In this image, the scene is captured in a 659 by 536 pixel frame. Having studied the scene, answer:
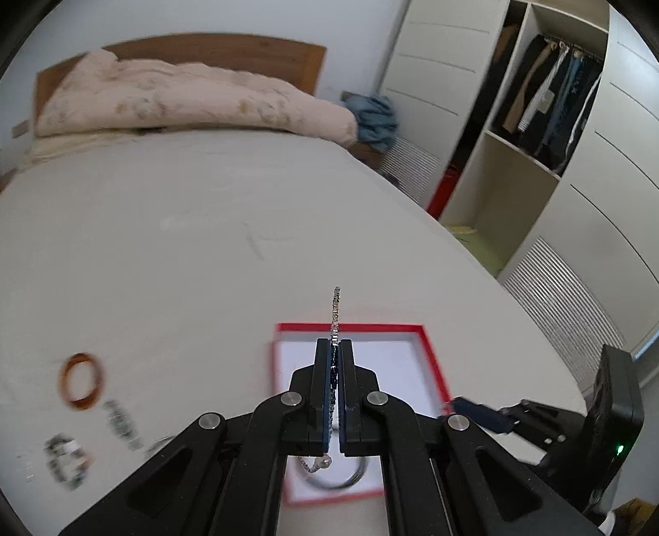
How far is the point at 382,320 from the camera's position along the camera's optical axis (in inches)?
15.10

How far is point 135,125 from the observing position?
0.730 meters

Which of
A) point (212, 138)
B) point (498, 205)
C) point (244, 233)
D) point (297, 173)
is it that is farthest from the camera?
point (498, 205)

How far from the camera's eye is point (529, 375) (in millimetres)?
358

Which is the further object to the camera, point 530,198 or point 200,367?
point 530,198

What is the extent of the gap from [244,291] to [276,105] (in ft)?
3.112

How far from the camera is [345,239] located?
1.718ft

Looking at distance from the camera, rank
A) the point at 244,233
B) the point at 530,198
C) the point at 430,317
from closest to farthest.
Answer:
the point at 430,317
the point at 244,233
the point at 530,198

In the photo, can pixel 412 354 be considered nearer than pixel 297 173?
Yes

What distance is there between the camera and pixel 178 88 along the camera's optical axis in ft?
2.502

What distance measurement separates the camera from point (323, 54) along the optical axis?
1.185m

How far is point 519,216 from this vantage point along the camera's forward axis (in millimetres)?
1289

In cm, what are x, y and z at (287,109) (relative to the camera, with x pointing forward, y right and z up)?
(97.9, -18.2, 69.2)

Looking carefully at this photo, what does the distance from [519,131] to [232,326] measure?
1401 mm

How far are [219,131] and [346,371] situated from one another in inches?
44.42

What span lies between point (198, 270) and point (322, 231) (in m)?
0.258

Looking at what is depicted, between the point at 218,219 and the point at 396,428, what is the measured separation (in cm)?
49.6

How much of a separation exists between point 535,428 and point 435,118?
1533 millimetres

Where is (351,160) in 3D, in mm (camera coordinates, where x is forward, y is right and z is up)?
(1000, 88, 439)

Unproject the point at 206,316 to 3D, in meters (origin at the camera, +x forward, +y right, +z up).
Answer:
(0.309, -0.160, -0.062)

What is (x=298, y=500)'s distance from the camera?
0.173 m

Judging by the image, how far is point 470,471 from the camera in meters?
0.042

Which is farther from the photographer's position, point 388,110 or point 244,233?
point 388,110
